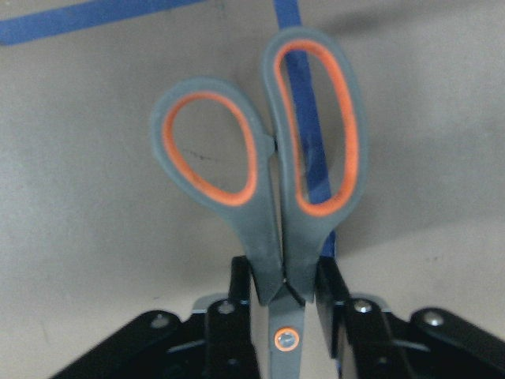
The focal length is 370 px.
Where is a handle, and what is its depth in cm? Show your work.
Location: (308, 223)
Opposite edges: (280, 167), (366, 156)
Apparent size = √((366 - 280)² + (167 - 156)²) = 87 px
Actual size ≈ 3.4 cm
Depth = focal length × actual size / apparent size = 370 × 3.4 / 87 = 14.5 cm
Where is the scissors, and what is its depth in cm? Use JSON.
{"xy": [282, 272], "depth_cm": 14.9}
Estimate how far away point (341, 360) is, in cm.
11.5
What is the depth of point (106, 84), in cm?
13.4
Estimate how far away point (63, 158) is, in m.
0.14
